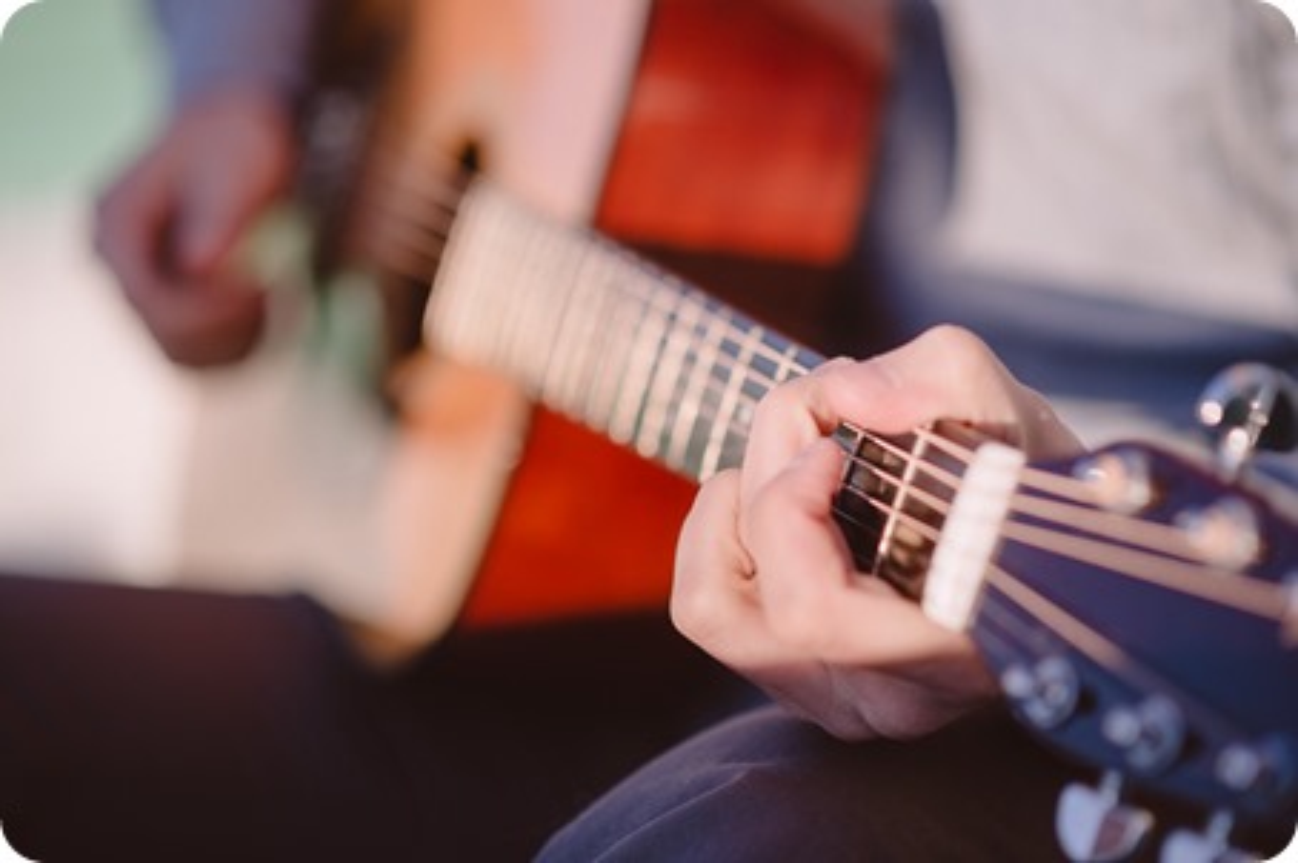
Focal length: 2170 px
Prompt: What's the overall length of the guitar fret at <696, 392> (cm)? Return JSON.
Response: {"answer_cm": 5.2}

Prompt: How far off is the guitar fret at <696, 392> from whoever took this picture (cm)? Return JSON.
Response: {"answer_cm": 72.6}

